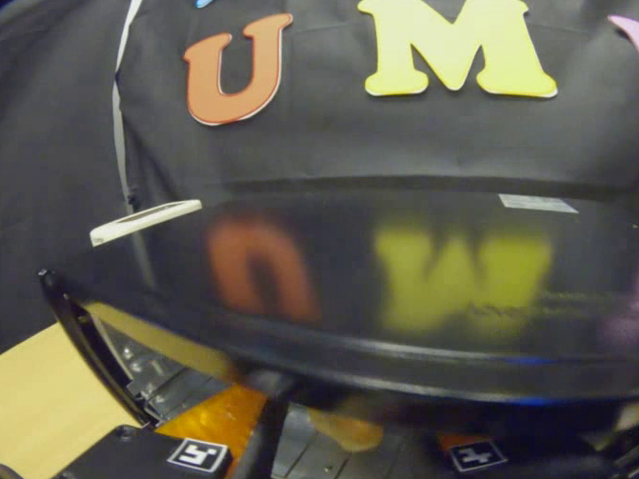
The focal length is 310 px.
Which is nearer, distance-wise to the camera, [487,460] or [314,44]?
[487,460]

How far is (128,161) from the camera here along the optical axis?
2.745 feet

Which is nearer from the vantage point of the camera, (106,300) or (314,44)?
(106,300)

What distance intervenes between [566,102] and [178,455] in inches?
25.64

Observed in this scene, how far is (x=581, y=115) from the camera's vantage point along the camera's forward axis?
1.123 feet

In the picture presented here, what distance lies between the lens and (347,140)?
559 millimetres

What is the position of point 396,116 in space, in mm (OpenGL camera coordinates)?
(137, 257, -510)

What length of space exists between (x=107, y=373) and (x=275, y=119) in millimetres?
603

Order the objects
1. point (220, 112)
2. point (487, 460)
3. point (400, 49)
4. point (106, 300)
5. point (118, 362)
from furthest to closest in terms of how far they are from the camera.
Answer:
point (220, 112), point (400, 49), point (118, 362), point (106, 300), point (487, 460)

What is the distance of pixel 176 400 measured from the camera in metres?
0.181

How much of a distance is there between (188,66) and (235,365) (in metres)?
0.931

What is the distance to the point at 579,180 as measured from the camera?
1.221 ft

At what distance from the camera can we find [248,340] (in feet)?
0.235

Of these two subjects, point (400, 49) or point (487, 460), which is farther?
point (400, 49)

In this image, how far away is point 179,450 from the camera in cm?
6.3

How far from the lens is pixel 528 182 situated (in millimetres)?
425

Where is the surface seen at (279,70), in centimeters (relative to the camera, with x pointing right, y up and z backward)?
(-9.4, 42.1, -58.0)

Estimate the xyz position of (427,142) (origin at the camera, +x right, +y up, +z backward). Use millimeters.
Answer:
(187, 197, -497)

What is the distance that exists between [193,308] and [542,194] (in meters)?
0.539

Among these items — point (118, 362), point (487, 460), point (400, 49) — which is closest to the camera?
point (487, 460)

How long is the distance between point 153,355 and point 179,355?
130mm

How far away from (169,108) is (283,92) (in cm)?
39.5

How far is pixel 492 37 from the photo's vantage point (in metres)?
0.388
